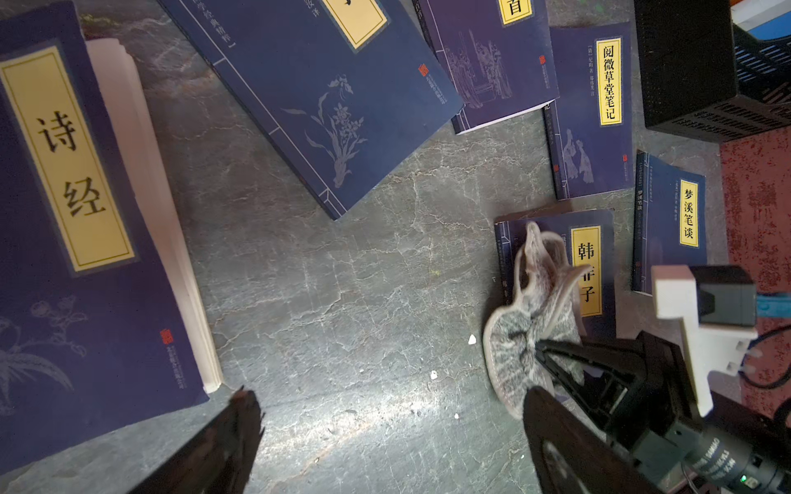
1. How far to the left or right of where the gripper is pointing is the book seen at x=331, y=69?
A: right 4.4 cm B: left 4.4 cm
B: left 4.4 cm
2. Should the end effector go left or right so it's aligned with the yellow title label seen at x=608, y=47?
A: right B: left
A: right
3. What's the range from the camera to the yellow title label seen at x=608, y=47?
A: 62.8 cm B: 33.4 cm C: 117.9 cm D: 221.5 cm
B: 33.4 cm
4. left or right of the gripper, the grey cloth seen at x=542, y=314?
A: right B: left
A: right
